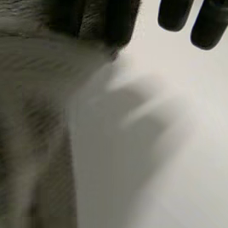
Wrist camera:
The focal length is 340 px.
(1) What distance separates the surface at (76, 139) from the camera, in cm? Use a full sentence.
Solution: Along the camera's viewing axis, the surface at (76, 139) is 27.6 cm out.
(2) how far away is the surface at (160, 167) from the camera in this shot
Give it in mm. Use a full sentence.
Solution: From the viewpoint of this photo, the surface at (160, 167) is 296 mm away.
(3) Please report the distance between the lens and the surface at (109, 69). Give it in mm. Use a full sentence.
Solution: The distance from the camera to the surface at (109, 69) is 353 mm.
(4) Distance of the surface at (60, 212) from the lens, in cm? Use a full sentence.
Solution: In this image, the depth of the surface at (60, 212) is roughly 22.9 cm.
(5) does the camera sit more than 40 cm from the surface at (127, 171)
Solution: no
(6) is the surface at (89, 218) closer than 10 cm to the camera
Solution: no
